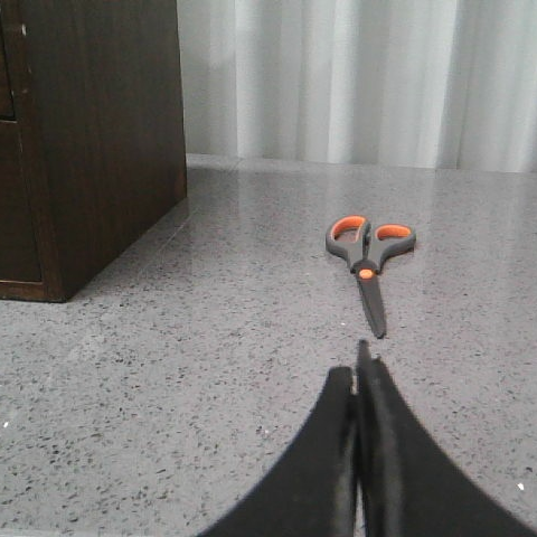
Input: How far apart sideways are the gripper tips and the scissors at (371, 258), and in what direction?
Output: 0.5 in right
Input: After a 15 in push forward along its pointing axis, is the end effector still shy of the scissors at (371, 258)? Write 1 for yes and 0 for no.
Output: 0
